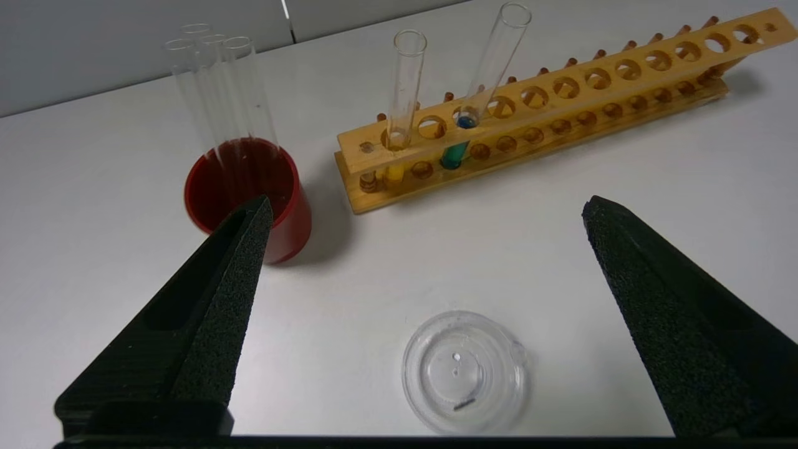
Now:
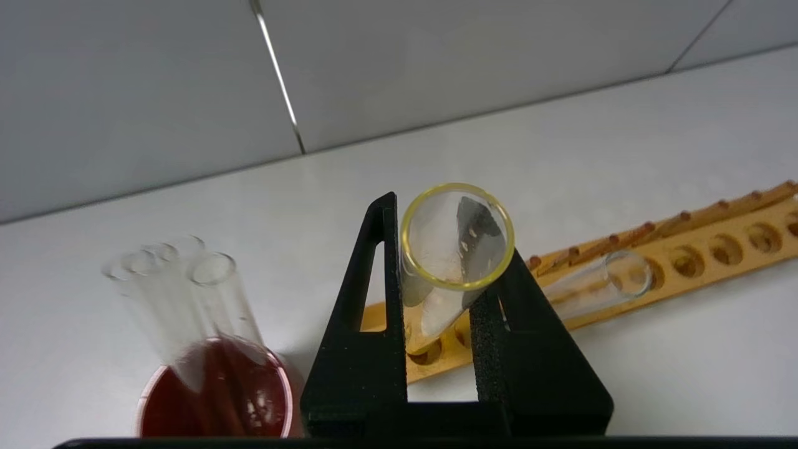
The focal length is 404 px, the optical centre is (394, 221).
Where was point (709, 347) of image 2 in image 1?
[630, 170]
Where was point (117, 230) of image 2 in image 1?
[143, 108]
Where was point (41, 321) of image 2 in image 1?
[90, 177]
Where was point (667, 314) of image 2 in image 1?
[598, 148]
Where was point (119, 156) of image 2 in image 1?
[142, 38]
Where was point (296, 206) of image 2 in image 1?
[291, 82]
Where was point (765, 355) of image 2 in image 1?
[673, 173]
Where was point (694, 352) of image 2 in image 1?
[618, 174]
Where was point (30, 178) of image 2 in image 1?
[70, 58]
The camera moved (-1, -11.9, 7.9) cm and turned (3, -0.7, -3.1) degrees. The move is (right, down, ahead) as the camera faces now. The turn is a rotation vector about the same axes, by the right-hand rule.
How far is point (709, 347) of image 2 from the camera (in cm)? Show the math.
In image 1: (630, 170)
Lens distortion: small
With the camera's turn undone = (630, 170) rotated by (-3, 0.7, 3.1) degrees = (637, 204)
Shift in y = 204 - 347 = -143 px
Pixels from centre = 204 - 221 = -17 px
Depth = (focal length * move down - pixels from centre * move ahead) / shift = (404 * (-11.9) - (-17) * 7.9) / (-143) = (-4807.6 - (-134.3)) / (-143) = -4673.3 / (-143) = 32.7 cm
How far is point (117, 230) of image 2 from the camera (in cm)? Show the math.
In image 1: (143, 108)
Lens distortion: small
With the camera's turn undone = (143, 108) rotated by (-3, 0.7, 3.1) degrees = (159, 118)
Shift in y = 118 - 230 = -112 px
Pixels from centre = 118 - 221 = -103 px
Depth = (focal length * move down - pixels from centre * move ahead) / shift = (404 * (-11.9) - (-103) * 7.9) / (-112) = (-4807.6 - (-813.7)) / (-112) = -3993.9 / (-112) = 35.7 cm
